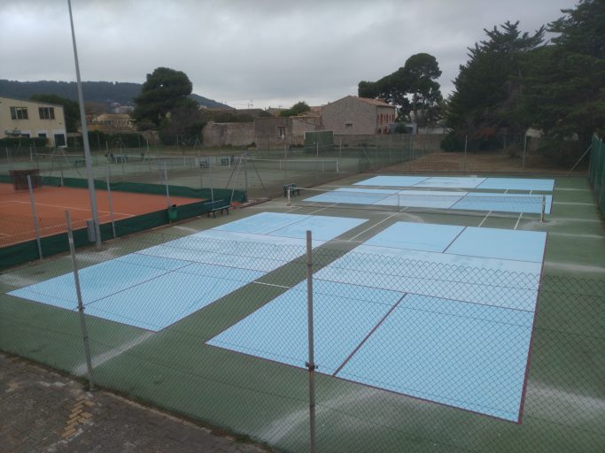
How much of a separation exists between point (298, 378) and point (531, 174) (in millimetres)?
32249

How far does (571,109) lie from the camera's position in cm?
3194

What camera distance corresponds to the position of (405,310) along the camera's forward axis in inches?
395

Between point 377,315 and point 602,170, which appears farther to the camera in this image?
point 602,170

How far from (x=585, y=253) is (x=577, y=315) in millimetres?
5417

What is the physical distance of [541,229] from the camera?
17.1 metres

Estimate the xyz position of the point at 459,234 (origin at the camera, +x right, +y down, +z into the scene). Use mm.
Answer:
(5649, 271, 16641)

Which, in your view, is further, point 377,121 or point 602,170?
point 377,121

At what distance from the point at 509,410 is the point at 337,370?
266 centimetres

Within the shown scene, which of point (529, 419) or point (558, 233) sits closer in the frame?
point (529, 419)

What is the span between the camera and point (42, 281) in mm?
12641

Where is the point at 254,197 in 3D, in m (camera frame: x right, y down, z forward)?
(-2.60, -1.57, 25.11)

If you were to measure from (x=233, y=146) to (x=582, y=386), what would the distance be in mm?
64575

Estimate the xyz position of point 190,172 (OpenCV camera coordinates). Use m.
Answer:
(-9.70, -4.70, 39.81)

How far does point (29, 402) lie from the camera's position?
6.82m

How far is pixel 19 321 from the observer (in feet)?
32.9

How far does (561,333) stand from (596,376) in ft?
5.18

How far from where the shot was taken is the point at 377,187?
2912cm

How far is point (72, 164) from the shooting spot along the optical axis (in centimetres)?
4516

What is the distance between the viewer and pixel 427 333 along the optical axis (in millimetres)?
9047

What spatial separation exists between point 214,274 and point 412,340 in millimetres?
6129

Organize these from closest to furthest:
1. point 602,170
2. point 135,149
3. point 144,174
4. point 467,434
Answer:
point 467,434, point 602,170, point 144,174, point 135,149

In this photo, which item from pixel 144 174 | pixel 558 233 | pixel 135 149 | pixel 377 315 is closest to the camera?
pixel 377 315
